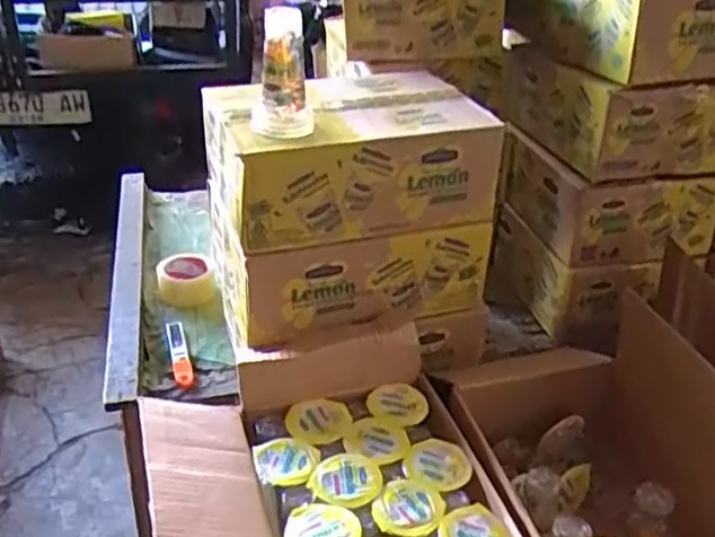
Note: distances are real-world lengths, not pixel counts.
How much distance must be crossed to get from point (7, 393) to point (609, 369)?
1.671m

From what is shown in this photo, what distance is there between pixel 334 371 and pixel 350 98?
0.349 m

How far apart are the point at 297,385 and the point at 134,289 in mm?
356

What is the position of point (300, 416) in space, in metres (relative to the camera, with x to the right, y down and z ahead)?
(-0.067, 0.175, 0.862)

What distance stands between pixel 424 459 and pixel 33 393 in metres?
1.489

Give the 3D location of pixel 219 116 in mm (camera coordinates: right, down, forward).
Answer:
(-177, -194, 936)

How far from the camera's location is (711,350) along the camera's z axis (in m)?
1.016

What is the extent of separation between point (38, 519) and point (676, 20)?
63.05 inches

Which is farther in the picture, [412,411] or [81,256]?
[81,256]

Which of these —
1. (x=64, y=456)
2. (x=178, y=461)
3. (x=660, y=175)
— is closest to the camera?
(x=178, y=461)

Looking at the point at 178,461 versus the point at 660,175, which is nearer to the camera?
the point at 178,461

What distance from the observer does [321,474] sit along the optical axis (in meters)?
0.781

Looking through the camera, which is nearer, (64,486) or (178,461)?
(178,461)

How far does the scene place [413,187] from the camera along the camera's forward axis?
2.876ft

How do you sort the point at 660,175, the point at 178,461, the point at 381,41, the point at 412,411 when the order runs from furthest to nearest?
the point at 381,41 > the point at 660,175 > the point at 412,411 > the point at 178,461

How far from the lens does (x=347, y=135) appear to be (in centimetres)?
81.6

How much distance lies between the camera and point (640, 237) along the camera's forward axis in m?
1.077

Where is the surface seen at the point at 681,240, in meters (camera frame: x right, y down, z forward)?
(0.487, -0.041, 1.096)

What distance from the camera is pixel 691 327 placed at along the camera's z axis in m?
1.026

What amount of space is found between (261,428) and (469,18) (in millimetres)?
656

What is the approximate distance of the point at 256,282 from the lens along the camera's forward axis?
86.7 cm

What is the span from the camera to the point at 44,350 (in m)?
2.114

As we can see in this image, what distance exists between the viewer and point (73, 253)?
2.424 m
